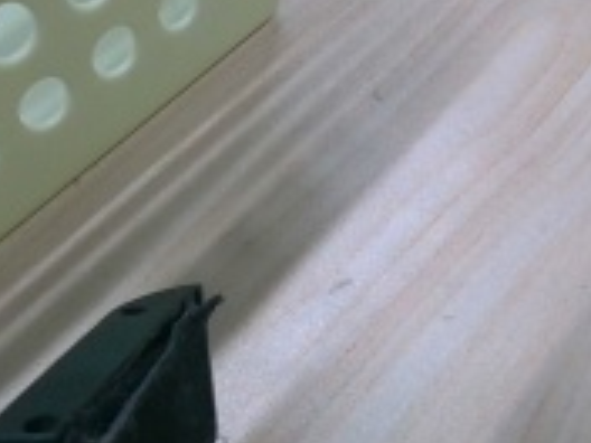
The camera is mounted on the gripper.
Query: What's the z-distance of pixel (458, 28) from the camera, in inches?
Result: Approximately 6.5 in.
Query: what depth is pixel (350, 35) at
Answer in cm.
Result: Maybe 16.4 cm.
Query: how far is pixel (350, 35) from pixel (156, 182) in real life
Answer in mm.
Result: Roughly 54 mm.
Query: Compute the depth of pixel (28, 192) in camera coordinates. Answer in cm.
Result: That's 13.8 cm.
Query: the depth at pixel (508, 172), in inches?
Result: Looks like 5.6 in.
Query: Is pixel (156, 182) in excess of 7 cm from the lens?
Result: yes
